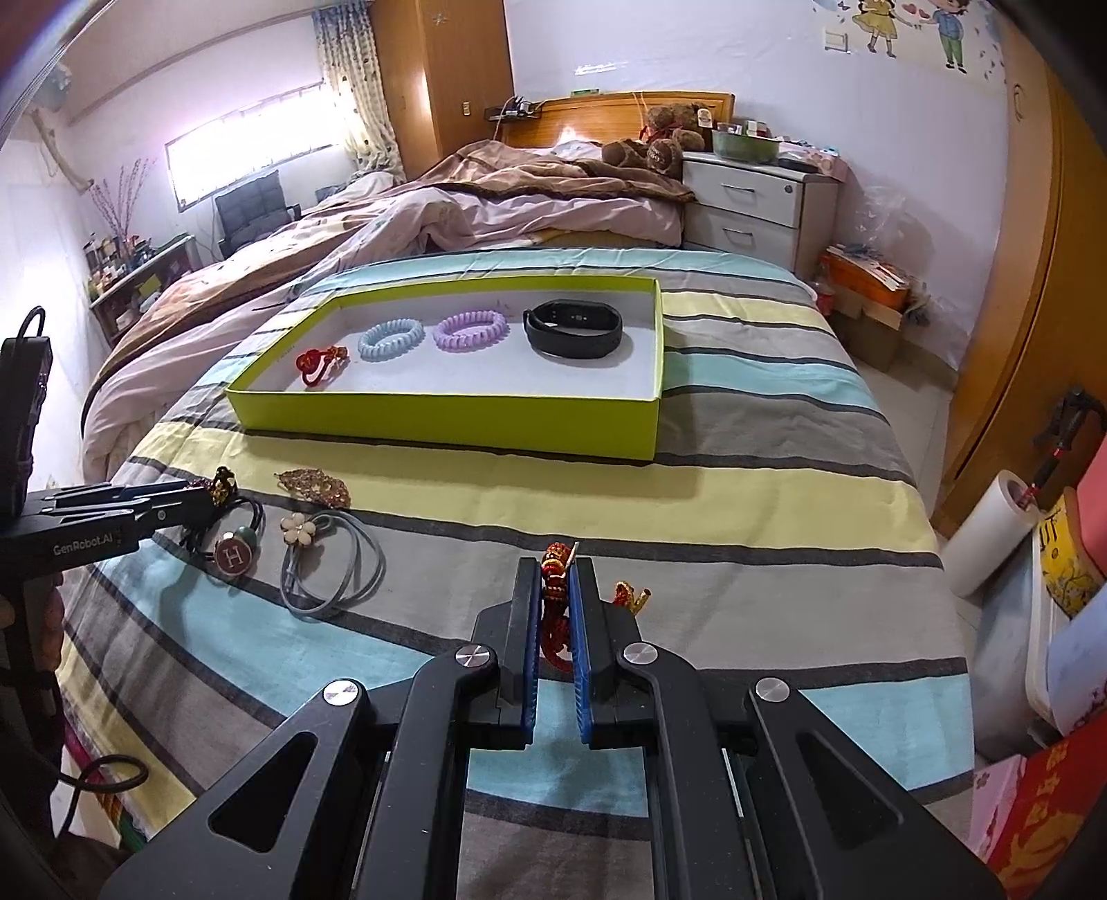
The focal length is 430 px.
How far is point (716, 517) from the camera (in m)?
0.166
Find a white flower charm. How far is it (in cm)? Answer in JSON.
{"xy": [297, 529], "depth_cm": 16.7}
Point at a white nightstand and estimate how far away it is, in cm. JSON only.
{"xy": [774, 214], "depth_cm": 90.3}
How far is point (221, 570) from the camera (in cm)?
15.6
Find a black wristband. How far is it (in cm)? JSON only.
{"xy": [544, 323], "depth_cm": 26.0}
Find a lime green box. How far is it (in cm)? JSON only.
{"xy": [436, 395], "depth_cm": 18.7}
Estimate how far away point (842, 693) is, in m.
0.104
